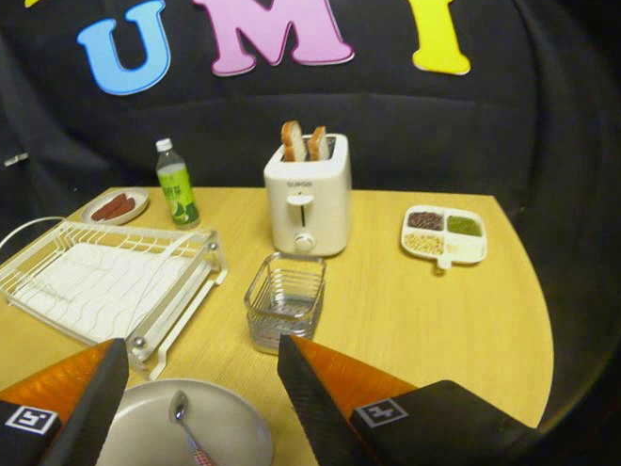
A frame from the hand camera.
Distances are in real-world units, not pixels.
| point 464,185 / point 39,253 distance | 109.6 cm |
| point 106,349 depth value | 10.6 cm |
| real distance point 46,266 to point 106,349 | 57.8 cm |
| depth reading for point 39,253 | 50.2 cm |
| range to point 76,277 | 43.9 cm |
